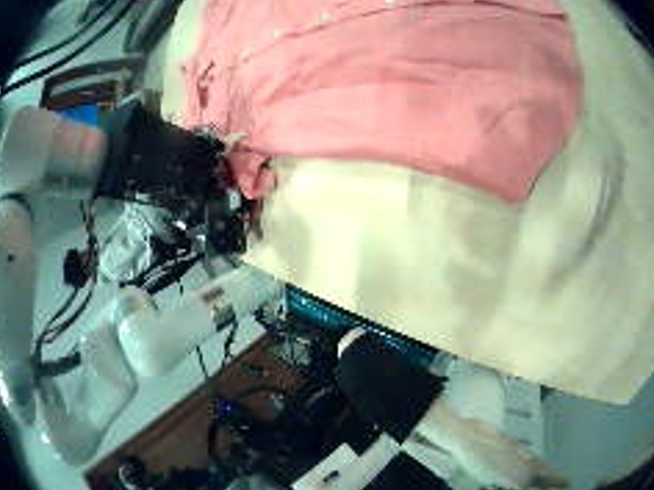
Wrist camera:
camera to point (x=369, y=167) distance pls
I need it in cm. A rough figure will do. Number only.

22

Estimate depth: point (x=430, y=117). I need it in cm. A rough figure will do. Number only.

17

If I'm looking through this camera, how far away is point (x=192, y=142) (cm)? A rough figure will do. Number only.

21

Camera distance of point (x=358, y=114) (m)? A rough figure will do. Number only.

0.21

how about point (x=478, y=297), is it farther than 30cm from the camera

no

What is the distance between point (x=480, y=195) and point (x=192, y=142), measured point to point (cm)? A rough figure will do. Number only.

31

